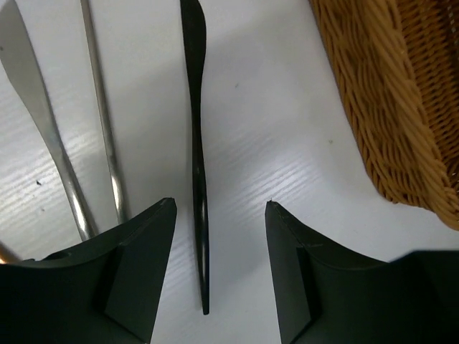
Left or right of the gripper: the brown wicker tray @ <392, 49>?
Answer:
Right
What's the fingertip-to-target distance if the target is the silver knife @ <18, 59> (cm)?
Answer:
About 12.6 centimeters
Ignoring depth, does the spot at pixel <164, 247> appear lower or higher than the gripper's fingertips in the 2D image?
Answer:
Lower
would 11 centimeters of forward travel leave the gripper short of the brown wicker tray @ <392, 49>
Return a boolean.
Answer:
False
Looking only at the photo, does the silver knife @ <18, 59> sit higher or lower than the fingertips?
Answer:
Higher
